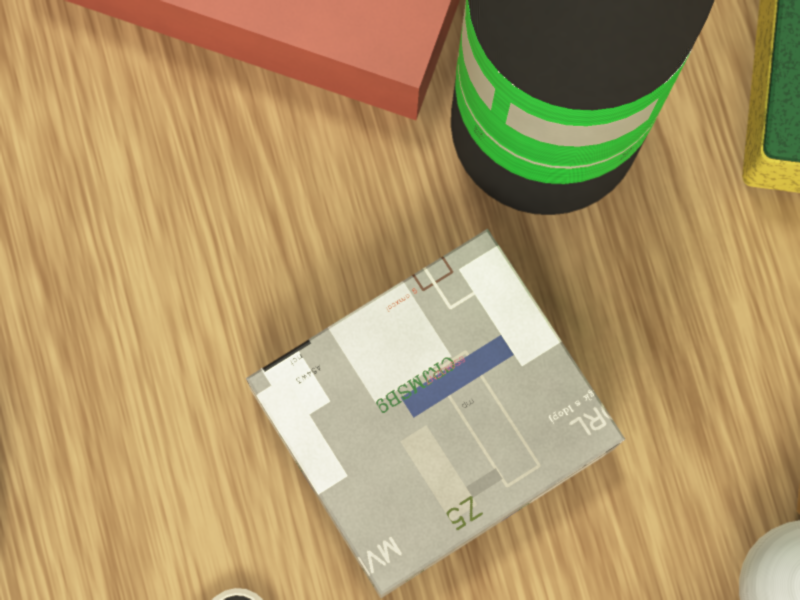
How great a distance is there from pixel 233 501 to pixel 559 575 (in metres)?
0.10

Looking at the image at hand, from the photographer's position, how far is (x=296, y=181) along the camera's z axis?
60.4 cm

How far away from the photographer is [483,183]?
596mm

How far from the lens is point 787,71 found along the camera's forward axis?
1.873 ft

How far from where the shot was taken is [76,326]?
59.4 centimetres

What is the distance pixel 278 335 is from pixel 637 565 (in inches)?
5.07

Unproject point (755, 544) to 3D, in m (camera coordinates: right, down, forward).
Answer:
(0.103, 0.071, 0.564)

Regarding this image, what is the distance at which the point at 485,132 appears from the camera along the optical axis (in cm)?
54.7

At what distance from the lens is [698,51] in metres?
0.61

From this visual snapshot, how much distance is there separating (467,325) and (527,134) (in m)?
0.07

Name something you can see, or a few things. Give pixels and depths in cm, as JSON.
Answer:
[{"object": "box", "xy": [434, 412], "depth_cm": 56.2}]

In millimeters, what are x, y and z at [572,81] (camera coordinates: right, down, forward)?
(41, -53, 468)

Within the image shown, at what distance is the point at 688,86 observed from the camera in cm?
61.1

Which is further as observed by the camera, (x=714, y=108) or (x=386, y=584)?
(x=714, y=108)

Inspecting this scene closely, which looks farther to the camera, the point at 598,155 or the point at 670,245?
the point at 670,245

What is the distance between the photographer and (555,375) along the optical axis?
56.4 cm

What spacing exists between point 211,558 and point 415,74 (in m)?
0.16

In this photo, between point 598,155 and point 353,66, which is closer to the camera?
point 598,155
